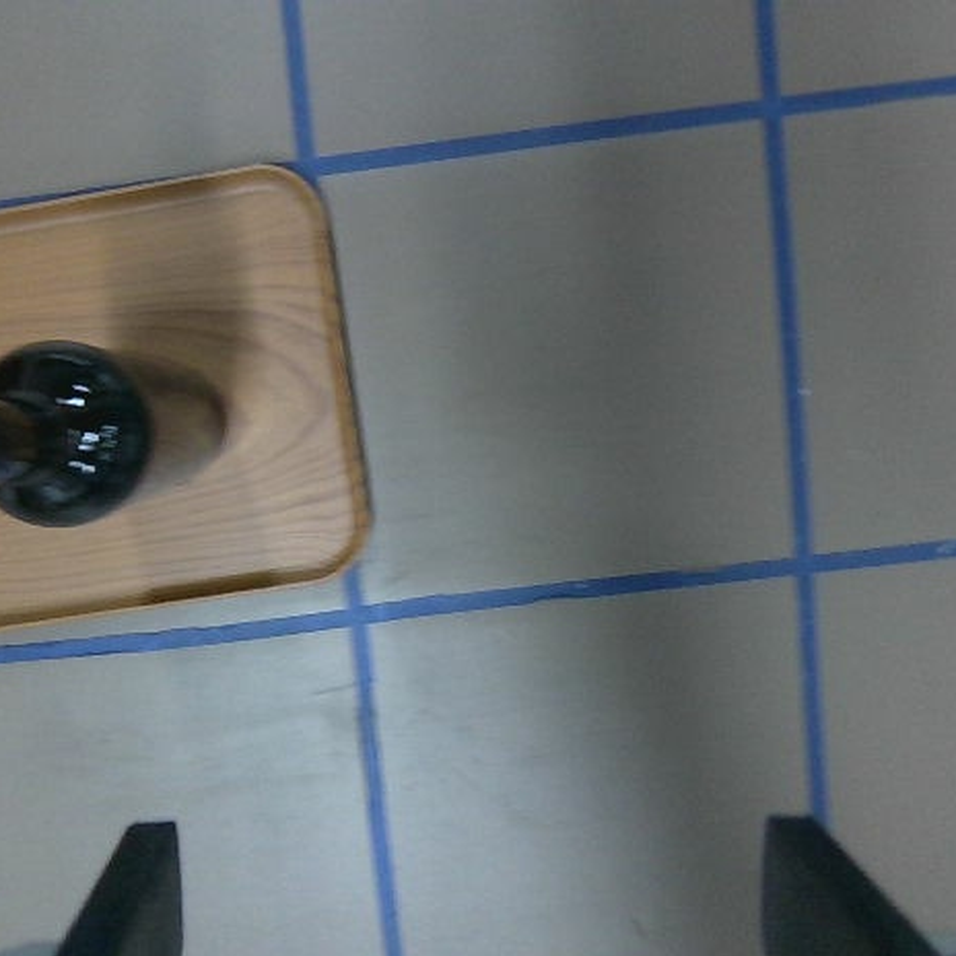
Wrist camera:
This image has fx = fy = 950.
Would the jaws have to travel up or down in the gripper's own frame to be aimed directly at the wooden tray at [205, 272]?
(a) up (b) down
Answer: a
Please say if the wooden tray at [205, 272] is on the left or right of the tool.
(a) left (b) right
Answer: a
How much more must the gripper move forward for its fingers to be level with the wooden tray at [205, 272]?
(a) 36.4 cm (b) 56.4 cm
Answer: a
